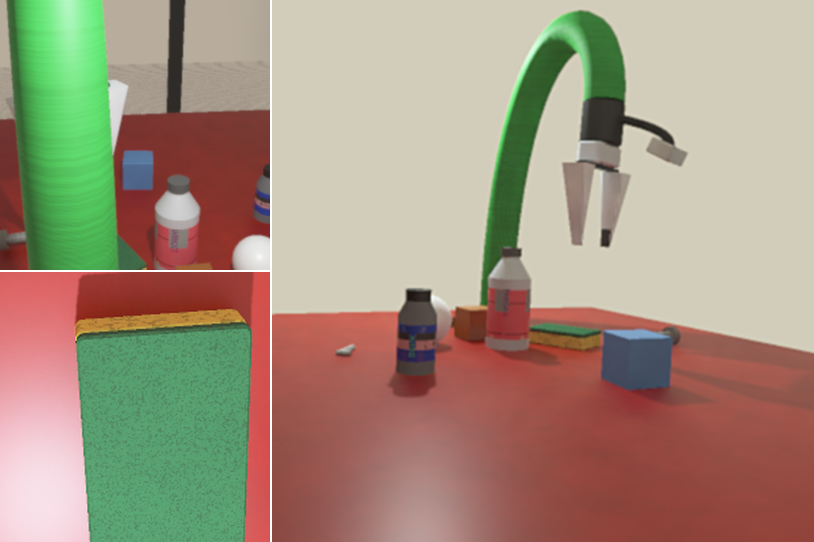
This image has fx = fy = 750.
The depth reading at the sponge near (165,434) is 28.5 centimeters.
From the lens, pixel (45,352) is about 29.3 centimeters away.
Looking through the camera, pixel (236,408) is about 28.4 centimeters away.
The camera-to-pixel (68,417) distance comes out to 30.5 centimeters.
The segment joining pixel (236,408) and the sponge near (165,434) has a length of 2.8 centimeters.
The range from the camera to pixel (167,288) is 28.8 centimeters.
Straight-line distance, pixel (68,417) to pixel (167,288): 6.5 centimeters.
